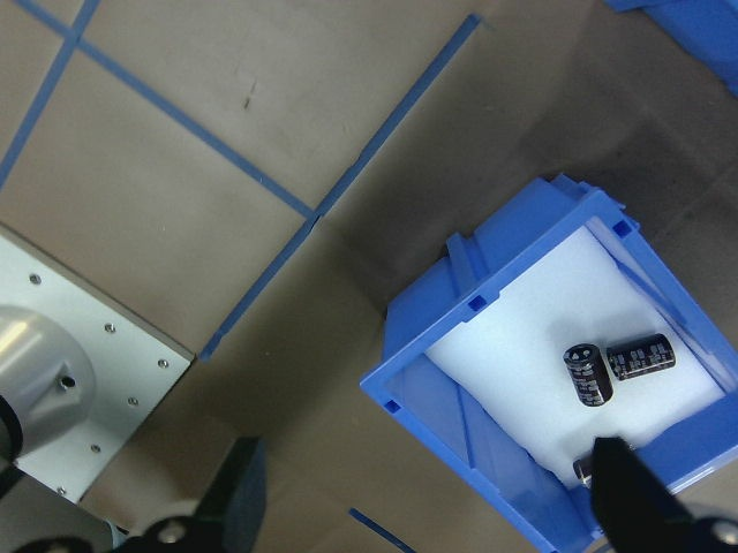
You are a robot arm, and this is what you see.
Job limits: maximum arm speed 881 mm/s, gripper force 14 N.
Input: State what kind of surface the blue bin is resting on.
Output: A brown, paper-like surface with blue tape lines
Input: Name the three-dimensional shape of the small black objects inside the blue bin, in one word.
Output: Cylinder
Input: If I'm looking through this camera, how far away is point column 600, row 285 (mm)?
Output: About 449mm.
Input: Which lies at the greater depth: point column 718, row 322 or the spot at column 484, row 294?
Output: Point column 718, row 322.
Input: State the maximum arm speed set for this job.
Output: 881 mm/s
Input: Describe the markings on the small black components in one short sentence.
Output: They have pale printed lettering on their dark sleeves.
